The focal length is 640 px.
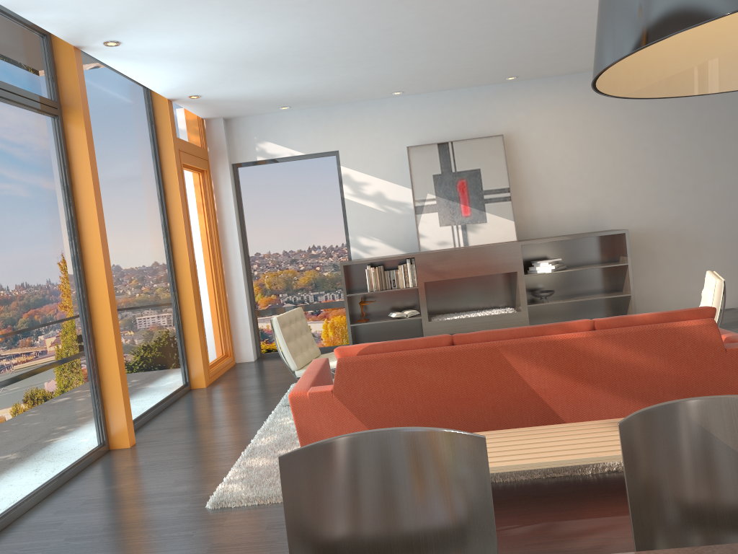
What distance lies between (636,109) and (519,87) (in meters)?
1.46

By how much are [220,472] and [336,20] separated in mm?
3466

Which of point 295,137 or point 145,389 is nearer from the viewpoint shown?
point 145,389

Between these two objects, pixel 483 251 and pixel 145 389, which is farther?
pixel 483 251

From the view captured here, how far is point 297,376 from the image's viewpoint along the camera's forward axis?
18.4 feet

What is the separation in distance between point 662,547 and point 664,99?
7.67 m

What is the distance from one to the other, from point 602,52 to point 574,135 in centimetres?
778

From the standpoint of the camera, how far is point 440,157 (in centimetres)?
798

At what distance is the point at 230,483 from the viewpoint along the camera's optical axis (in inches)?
154

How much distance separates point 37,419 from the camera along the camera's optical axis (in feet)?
13.9

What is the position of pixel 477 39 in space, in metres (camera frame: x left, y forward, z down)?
(-1.02, 5.99, -2.17)

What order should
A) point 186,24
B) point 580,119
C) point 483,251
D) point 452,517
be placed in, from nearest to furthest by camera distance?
point 452,517 < point 186,24 < point 483,251 < point 580,119

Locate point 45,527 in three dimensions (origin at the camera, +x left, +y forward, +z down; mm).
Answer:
(1859, 3668, 1469)

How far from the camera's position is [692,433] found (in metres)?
1.52

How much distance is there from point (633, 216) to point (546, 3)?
12.2 ft

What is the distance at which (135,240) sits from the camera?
20.0 feet

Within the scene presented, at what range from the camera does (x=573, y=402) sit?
11.4 feet

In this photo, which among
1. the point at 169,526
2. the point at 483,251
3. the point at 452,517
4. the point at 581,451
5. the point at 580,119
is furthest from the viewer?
the point at 580,119

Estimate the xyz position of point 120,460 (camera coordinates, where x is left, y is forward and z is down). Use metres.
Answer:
(1.85, 4.76, 1.41)

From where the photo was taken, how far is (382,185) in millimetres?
8206

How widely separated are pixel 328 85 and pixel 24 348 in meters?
4.29

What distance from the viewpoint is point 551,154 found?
26.5 feet

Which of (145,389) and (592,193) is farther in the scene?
(592,193)
